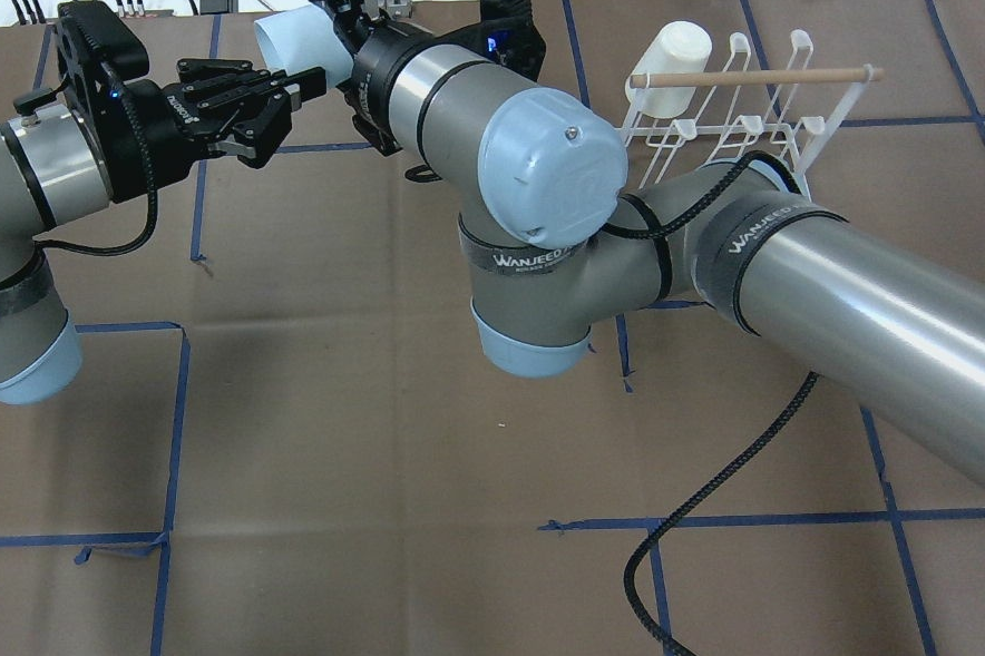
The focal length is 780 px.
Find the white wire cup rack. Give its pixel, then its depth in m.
(803, 92), 0.983 m
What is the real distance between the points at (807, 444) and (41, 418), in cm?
81.6
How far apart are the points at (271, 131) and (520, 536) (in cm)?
46.6
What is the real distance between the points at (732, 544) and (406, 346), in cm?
38.5
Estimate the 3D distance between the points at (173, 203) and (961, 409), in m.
0.836
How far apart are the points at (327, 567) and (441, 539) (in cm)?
11.8
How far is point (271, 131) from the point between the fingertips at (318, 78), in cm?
8.4
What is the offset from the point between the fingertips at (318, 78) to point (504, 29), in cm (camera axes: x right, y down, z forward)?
13.2, -0.6, -8.5
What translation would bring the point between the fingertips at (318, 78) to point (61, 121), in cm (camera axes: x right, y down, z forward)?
-15.8, 6.2, -10.4
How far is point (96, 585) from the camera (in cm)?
77.6
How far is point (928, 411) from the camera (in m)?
0.332
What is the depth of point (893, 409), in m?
0.350
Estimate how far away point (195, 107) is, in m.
0.562
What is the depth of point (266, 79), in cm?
59.0
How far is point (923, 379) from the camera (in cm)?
33.4
